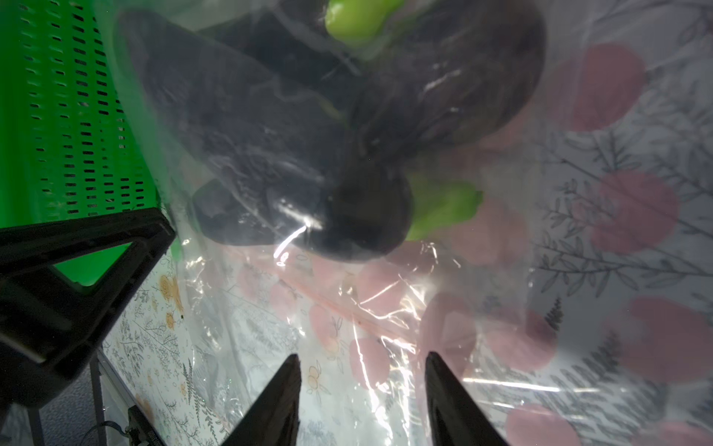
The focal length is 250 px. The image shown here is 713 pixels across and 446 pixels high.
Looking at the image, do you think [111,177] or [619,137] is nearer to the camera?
[619,137]

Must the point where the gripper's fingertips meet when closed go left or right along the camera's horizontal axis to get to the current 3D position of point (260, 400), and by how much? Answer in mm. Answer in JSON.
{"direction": "left", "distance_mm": 29}

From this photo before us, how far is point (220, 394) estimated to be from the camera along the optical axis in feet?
0.838

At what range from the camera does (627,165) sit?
0.084m

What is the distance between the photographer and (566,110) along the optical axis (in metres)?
0.091

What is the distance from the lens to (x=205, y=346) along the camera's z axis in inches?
10.32

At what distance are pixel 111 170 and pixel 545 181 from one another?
1.082 feet

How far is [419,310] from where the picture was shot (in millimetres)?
130

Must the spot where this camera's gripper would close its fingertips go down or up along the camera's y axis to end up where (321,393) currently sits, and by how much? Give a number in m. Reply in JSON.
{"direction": "down", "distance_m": 0.060}

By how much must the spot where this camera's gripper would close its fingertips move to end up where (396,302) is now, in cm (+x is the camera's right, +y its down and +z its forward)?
(1.9, -1.1, 4.2)

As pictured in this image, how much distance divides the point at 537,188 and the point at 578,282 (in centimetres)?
3.6

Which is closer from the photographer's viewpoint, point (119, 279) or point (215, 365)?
point (119, 279)

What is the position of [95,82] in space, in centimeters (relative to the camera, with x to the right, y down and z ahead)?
(-21.8, -11.0, 20.6)

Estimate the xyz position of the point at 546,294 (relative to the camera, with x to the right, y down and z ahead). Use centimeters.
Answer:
(7.5, 2.6, 10.0)

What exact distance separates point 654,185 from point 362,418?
17.5 cm

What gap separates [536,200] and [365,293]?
0.309ft

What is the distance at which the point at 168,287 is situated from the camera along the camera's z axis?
0.297 m

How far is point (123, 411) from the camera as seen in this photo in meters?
0.462

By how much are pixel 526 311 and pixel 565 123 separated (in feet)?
0.229

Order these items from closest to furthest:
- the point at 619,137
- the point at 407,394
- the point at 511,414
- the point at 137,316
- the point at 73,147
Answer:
the point at 619,137, the point at 511,414, the point at 407,394, the point at 73,147, the point at 137,316

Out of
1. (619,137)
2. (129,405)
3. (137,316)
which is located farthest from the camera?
(129,405)

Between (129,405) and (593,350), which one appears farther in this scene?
(129,405)

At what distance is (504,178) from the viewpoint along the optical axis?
10.3 cm

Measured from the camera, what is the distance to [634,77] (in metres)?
0.081

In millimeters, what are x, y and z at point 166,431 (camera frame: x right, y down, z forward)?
(-278, 275, 356)

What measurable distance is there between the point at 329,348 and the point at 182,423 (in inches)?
11.86

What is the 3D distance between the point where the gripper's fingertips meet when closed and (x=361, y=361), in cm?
6.5
